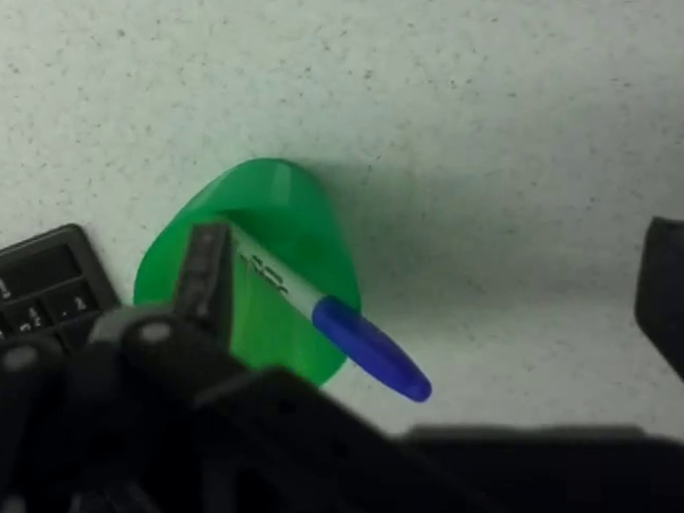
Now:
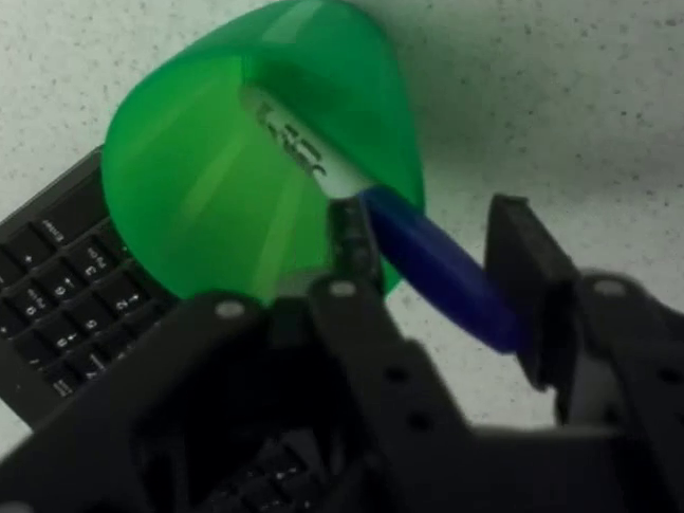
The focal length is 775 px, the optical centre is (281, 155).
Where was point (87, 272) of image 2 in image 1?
[21, 328]
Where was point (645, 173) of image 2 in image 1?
[473, 323]
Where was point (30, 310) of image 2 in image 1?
out of view
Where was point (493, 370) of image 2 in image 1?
hidden
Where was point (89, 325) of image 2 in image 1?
hidden
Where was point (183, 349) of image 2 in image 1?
on the gripper
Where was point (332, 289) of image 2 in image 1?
on the gripper
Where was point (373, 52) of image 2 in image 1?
[329, 210]
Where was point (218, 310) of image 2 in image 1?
on the gripper
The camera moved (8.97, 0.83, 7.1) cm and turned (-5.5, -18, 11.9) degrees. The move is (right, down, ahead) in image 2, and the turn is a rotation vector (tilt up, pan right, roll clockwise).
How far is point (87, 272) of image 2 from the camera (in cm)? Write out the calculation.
Same point in image 1: (21, 328)
Lens distortion: small
With the camera's turn undone = (21, 328) rotated by (5.5, 18, -11.9) degrees = (305, 267)
Disparity in x = 305 − 87 = 218 px
Pixels from centre = 305 − 281 = 24 px
Depth = (focal length × move right − pixels from centre × move ahead) ÷ disparity = (775 × 8.97 − 24 × 7.1) ÷ 218 = (6951.75 − 170.4) ÷ 218 = 6781.35 ÷ 218 = 31.1 cm
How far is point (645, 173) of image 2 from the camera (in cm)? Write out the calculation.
Same point in image 1: (473, 323)
Lens distortion: small
With the camera's turn undone = (473, 323) rotated by (5.5, 18, -11.9) degrees = (786, 189)
Disparity in x = 786 − 645 = 141 px
Pixels from centre = 786 − 281 = 505 px
Depth = (focal length × move right − pixels from centre × move ahead) ÷ disparity = (775 × 8.97 − 505 × 7.1) ÷ 141 = (6951.75 − 3585.5) ÷ 141 = 3366.25 ÷ 141 = 23.9 cm
